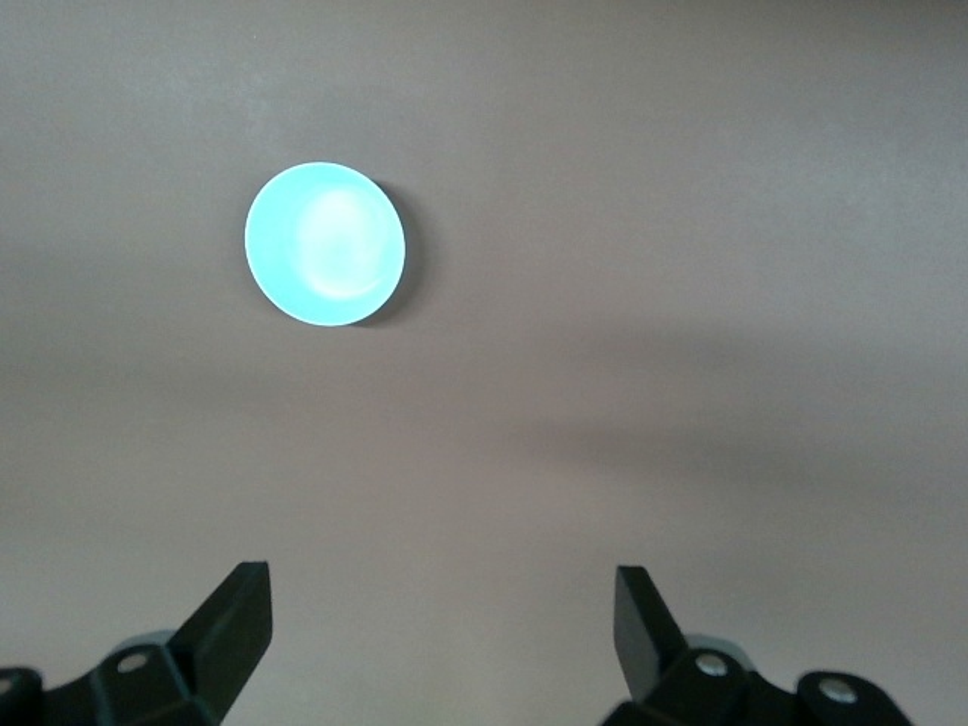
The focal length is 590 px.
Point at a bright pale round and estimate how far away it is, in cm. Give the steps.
Position in the image: (324, 233)
Edge pixels: (325, 162), (325, 324)
Size in pixels = 324 - 162 = 162 px
Physical size ~ 12.0 cm
Depth = focal length * physical size / size in pixels = 590 * 12.0 / 162 = 43.7 cm
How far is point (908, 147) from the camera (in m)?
0.44
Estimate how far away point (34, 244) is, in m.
0.48
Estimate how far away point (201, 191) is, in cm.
46.7
